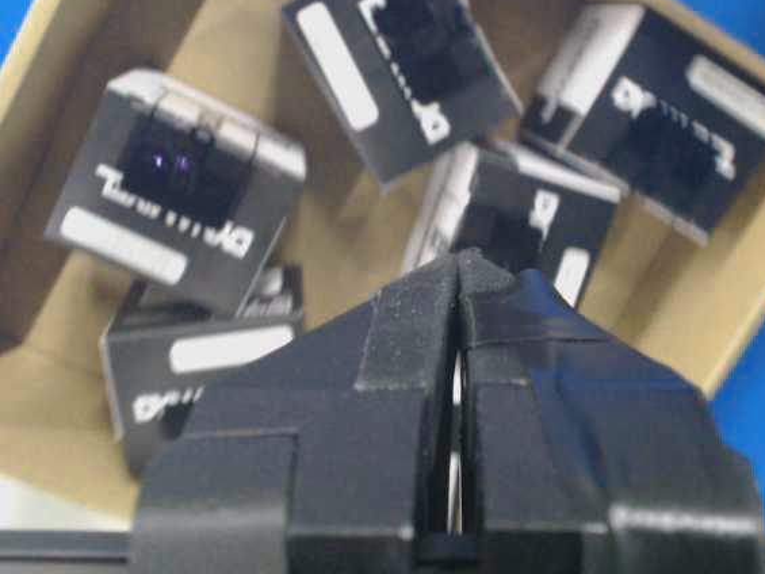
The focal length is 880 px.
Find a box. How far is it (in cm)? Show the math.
Position in the image: (400, 53)
Edges: (324, 93), (472, 19)
Size in the image = √((472 − 324)² + (93 − 19)²) = 165 px
Real size ≈ 4.6 cm
Distance = focal length × real size / size in the image = 880 × 4.6 / 165 = 24.5 cm
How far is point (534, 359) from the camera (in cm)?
9.9
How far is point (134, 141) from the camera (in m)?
0.24
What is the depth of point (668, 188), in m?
0.27
